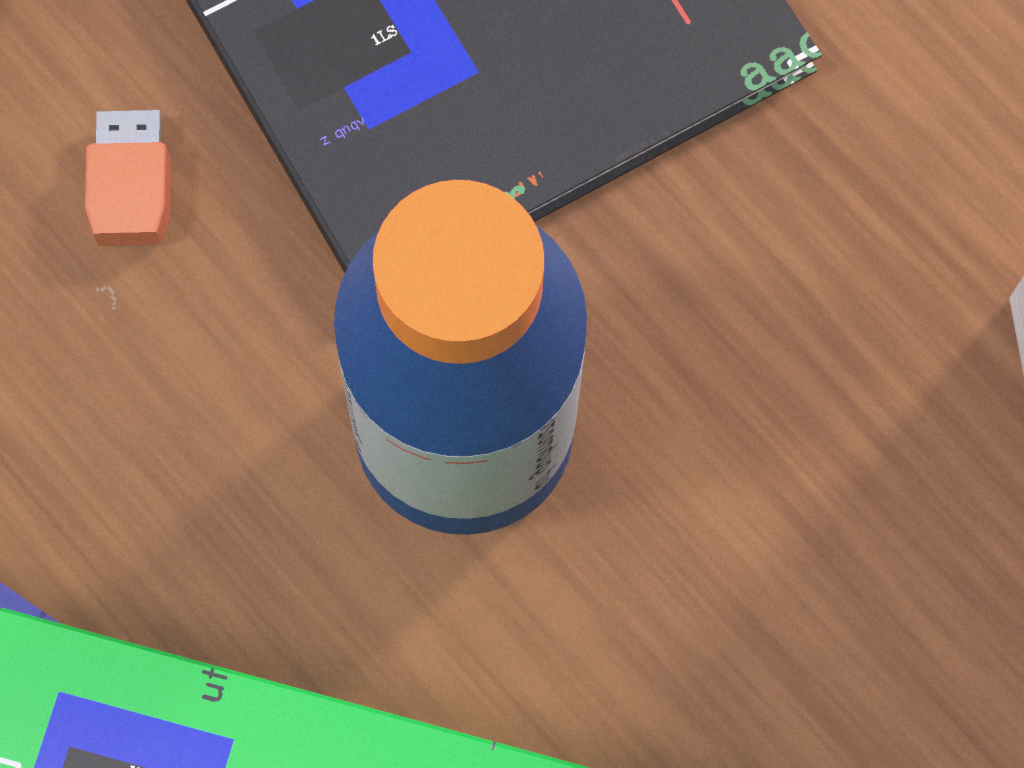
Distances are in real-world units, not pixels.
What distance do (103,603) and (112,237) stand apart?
0.265 ft

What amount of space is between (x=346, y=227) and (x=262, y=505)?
0.064 meters

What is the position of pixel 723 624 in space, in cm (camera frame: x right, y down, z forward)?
(4.5, 5.1, 51.4)

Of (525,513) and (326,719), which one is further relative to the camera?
(525,513)

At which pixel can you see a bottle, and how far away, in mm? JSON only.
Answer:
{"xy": [461, 358], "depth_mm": 428}

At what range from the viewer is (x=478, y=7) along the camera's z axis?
0.545 metres

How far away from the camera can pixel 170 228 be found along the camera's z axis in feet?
1.769

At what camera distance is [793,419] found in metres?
0.528

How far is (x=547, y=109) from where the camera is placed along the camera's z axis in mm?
538

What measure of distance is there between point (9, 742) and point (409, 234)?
0.401 ft

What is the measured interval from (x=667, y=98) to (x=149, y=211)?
117mm

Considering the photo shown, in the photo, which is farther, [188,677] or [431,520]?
[431,520]

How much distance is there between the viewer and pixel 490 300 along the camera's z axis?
42.1cm

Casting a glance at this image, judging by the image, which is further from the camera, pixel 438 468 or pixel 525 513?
pixel 525 513

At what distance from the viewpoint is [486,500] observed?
19.38 inches

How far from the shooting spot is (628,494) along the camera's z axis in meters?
0.522

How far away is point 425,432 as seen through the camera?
1.467 feet

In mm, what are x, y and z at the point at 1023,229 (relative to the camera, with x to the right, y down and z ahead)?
(114, -35, 541)
